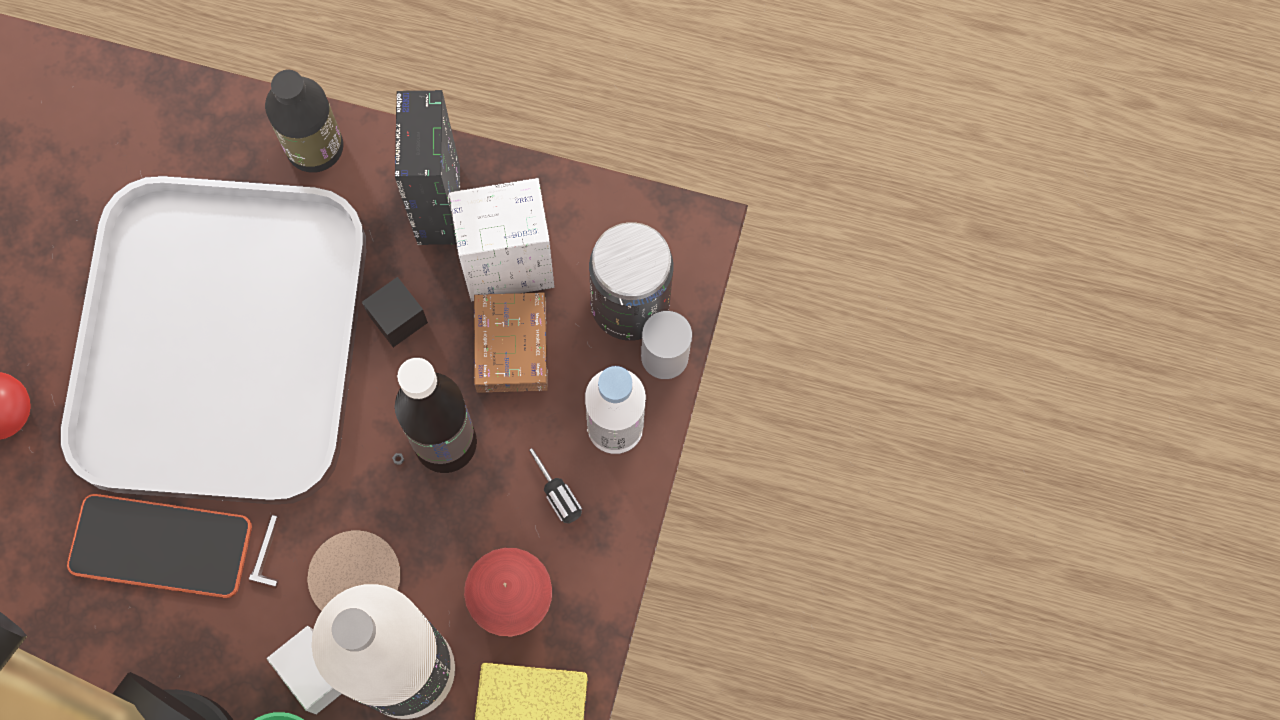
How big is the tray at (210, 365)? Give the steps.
Actual size: about 31.8 cm
Endpoints: (193, 497), (234, 182)
Size in pixels = sqrt((234 - 193)^2 + (497 - 182)^2) = 318 px
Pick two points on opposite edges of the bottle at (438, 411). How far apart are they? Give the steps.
Actual size: about 5.7 cm
Endpoints: (403, 429), (463, 399)
Size in pixels = sqrt((463 - 403)^2 + (429 - 399)^2) = 67 px
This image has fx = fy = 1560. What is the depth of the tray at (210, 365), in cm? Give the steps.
Depth = focal length * actual size / size in pixels = 1560 * 31.8 / 318 = 156.0 cm
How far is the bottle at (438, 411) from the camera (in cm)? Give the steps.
Depth = focal length * actual size / size in pixels = 1560 * 5.7 / 67 = 132.7 cm
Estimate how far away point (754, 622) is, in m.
2.26
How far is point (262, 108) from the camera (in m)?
1.59
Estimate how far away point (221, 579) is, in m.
1.44
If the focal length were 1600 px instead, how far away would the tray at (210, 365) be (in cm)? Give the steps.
Depth = focal length * actual size / size in pixels = 1600 * 31.8 / 318 = 160.0 cm
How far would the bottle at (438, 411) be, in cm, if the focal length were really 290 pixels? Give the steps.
Depth = focal length * actual size / size in pixels = 290 * 5.7 / 67 = 24.7 cm
